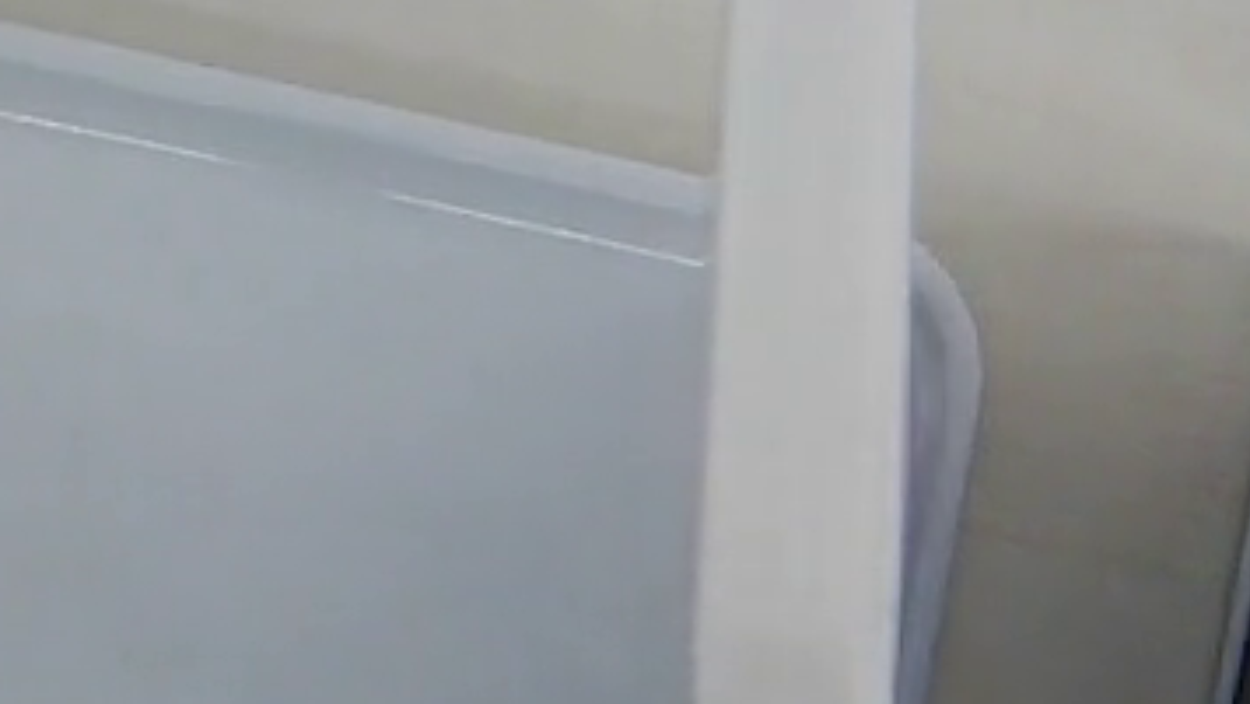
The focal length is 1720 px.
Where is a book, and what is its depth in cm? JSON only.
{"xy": [810, 320], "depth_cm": 9.6}
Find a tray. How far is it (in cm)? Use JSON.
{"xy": [159, 604], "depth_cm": 31.0}
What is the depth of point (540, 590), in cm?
31.2
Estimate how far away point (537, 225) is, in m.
0.324
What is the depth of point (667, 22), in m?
0.335
